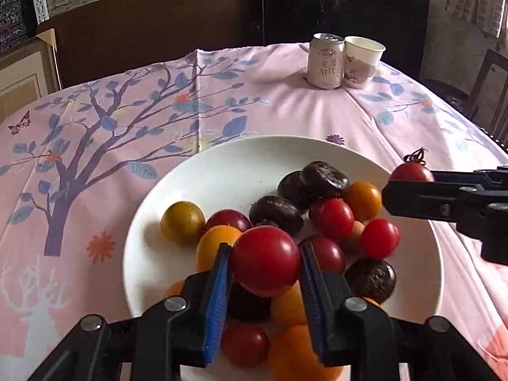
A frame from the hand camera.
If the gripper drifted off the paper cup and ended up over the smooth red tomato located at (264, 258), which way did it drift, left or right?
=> left
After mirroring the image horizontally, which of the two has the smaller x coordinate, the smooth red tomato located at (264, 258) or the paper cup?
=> the paper cup
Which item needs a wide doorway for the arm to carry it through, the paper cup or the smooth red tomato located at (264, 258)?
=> the paper cup
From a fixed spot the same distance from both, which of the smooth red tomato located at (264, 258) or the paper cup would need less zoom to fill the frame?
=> the paper cup
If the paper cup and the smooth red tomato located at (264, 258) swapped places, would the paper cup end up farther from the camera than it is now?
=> no
